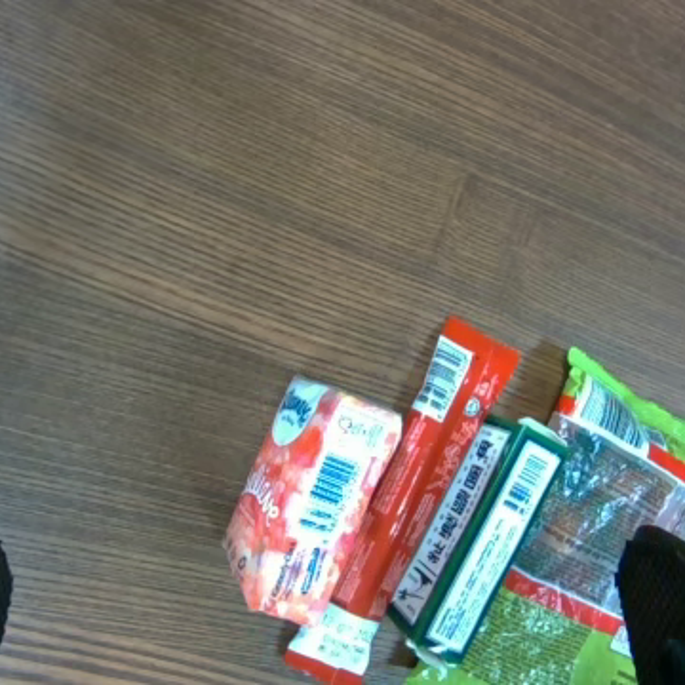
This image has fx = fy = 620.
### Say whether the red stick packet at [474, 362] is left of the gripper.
No.

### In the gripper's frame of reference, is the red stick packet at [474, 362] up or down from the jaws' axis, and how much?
4.6 cm down.

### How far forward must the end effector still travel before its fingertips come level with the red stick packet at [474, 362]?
15.4 cm.

